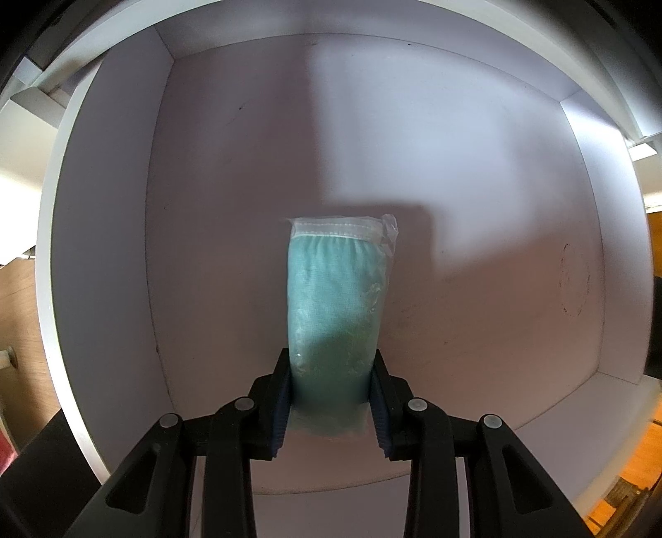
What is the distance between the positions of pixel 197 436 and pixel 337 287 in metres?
0.071

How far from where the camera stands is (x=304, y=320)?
0.095m

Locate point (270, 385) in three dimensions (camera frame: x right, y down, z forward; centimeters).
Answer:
(-2.2, 3.7, 8.6)

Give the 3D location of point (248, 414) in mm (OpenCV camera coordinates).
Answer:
(-25, 40, 67)

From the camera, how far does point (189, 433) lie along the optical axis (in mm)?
61

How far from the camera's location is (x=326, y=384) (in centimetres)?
9.7

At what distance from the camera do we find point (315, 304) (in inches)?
3.69

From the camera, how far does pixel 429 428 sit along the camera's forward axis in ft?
0.201

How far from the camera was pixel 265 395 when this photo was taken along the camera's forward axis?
80 mm

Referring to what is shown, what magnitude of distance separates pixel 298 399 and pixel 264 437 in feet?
0.123

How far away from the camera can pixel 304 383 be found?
98 mm

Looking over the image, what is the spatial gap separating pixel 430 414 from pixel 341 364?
41 mm

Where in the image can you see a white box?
[455, 174]

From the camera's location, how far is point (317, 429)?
10.2 centimetres

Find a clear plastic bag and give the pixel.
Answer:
(337,306)

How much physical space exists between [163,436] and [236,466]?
0.085 ft
